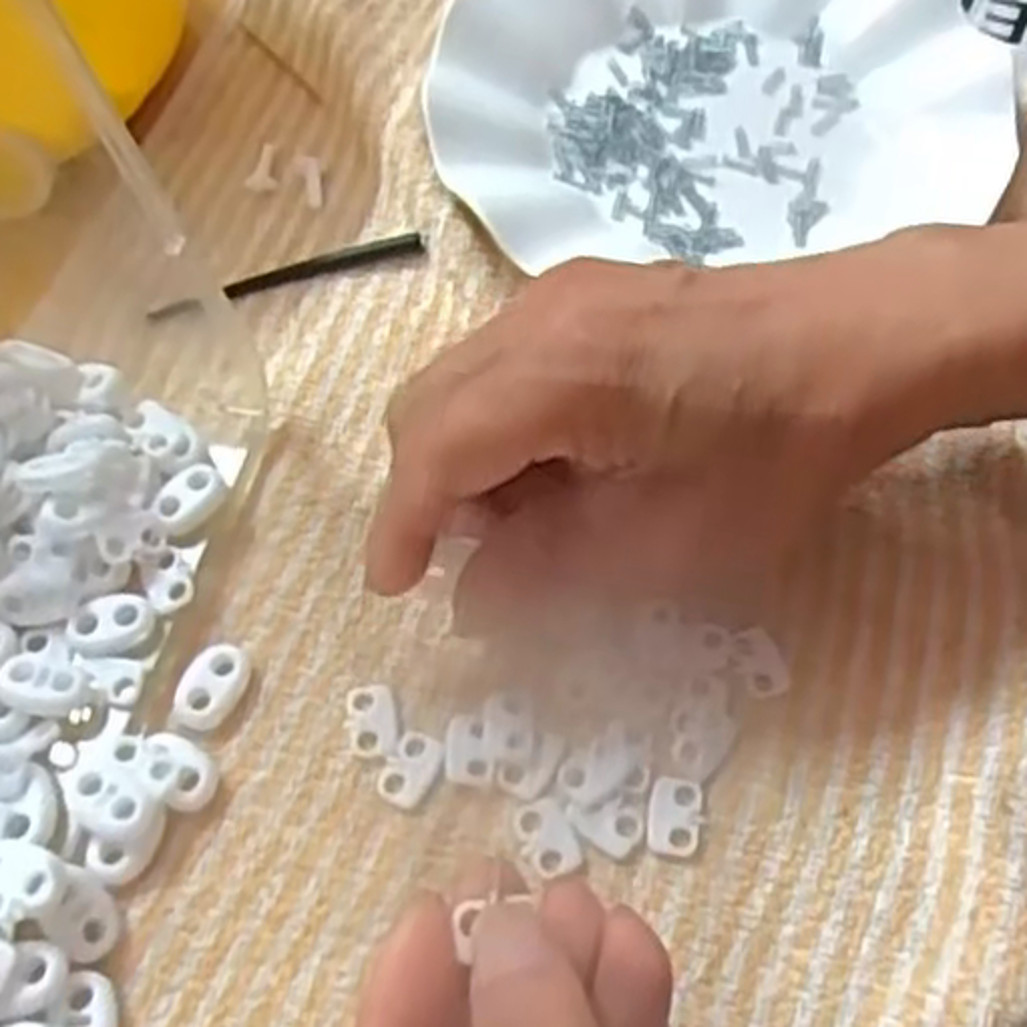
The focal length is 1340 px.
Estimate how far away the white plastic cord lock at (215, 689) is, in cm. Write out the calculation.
Edge pixels: (234, 645), (192, 733)
Physical span ≈ 2.5 cm
Span in the image = √((234 − 192)² + (733 − 645)²) = 98 px
Depth = focal length × physical span / span in the image = 1340 × 2.5 / 98 = 34.2 cm
